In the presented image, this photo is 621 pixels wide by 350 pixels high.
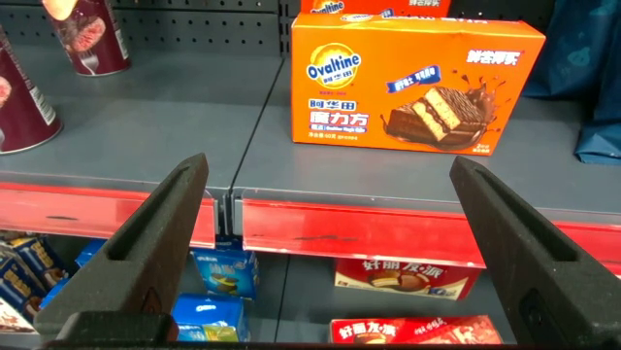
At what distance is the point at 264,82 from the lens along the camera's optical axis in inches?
15.28

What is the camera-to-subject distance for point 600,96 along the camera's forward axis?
0.302 m

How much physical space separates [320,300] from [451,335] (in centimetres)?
24.1

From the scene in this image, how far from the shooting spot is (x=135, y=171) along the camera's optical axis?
259 millimetres

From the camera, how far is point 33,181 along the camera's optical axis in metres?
0.257

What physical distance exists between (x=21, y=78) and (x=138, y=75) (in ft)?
0.485

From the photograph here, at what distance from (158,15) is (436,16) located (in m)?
0.376

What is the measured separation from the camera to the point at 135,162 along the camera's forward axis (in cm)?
26.8

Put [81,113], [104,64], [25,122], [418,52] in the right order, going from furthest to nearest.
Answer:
[104,64] → [81,113] → [25,122] → [418,52]

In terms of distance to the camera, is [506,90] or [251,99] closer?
[506,90]

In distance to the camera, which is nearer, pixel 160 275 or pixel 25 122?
pixel 160 275

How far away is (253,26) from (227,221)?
0.313 m

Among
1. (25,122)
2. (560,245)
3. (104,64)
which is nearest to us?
(560,245)

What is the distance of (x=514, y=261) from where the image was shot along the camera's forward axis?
85mm

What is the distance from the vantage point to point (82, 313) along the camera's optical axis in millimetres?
60

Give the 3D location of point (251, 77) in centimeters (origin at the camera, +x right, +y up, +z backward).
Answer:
(-7.3, 12.3, -40.1)

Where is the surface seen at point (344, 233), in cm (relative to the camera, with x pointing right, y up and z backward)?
(2.7, -4.5, -24.3)

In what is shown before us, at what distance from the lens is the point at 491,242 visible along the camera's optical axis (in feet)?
0.316

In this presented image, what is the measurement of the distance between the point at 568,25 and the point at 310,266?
21.90 inches

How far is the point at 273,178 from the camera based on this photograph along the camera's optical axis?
9.85 inches

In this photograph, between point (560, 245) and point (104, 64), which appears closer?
point (560, 245)

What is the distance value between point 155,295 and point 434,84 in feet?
0.767

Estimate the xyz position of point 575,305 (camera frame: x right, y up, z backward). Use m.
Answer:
(0.055, -0.027, -0.065)
